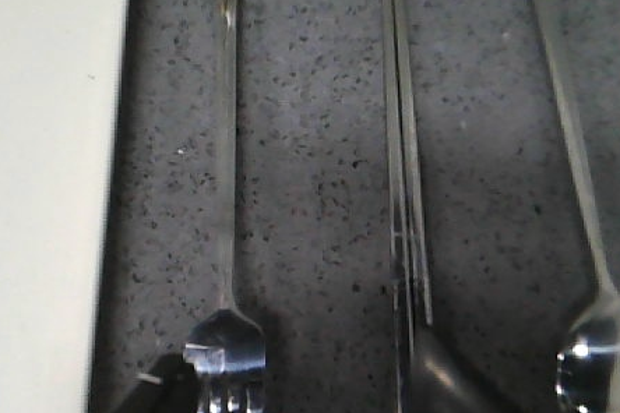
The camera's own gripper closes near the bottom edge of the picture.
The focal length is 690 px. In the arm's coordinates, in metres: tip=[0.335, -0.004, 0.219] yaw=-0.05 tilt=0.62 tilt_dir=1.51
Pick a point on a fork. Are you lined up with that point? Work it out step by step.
Fork: at (226, 346)
Going straight down, the gripper lands at: (309, 400)
Gap right in the image: about -0.025 m
Gap up in the image: about 0.017 m
Image right, in the arm's axes = (cos(yaw), sin(yaw)) = (cos(-0.05), sin(-0.05)) = (0.999, -0.050)
Image up, in the arm's axes = (-sin(yaw), cos(yaw)) = (0.050, 0.999)
Move = gap right * image right + gap up * image up = -0.025 * (0.999, -0.050) + 0.017 * (0.050, 0.999) = (-0.024, 0.018) m
Goal = tip + move = (0.335, -0.004) + (-0.024, 0.018) = (0.311, 0.014) m
Length of the move = sqrt((-0.024)^2 + 0.018^2) = 0.030 m
Lined up (within 0.02 m)? 0.030 >= 0.02, so no
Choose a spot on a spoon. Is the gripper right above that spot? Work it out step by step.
Spoon: at (615, 369)
Going straight down, the gripper lands at: (309, 400)
Gap right in the image: about 0.097 m
Gap up in the image: about 0.009 m
Image right, in the arm's axes = (cos(yaw), sin(yaw)) = (cos(-0.05), sin(-0.05)) = (0.999, -0.050)
Image up, in the arm's axes = (-sin(yaw), cos(yaw)) = (0.050, 0.999)
Move = gap right * image right + gap up * image up = 0.097 * (0.999, -0.050) + 0.009 * (0.050, 0.999) = (0.097, 0.004) m
Goal = tip + move = (0.335, -0.004) + (0.097, 0.004) = (0.432, 0.000) m
Length of the move = sqrt(0.097^2 + 0.004^2) = 0.097 m
Lined up (within 0.02 m)? 0.097 >= 0.02, so no
